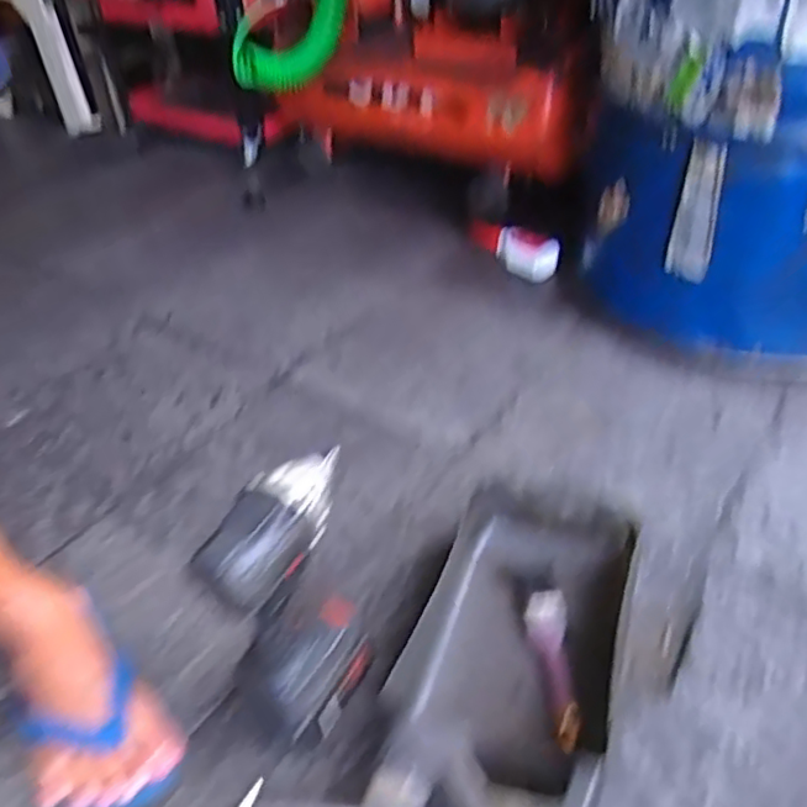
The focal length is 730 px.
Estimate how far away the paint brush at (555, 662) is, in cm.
67.3
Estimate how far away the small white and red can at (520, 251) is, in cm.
131.0
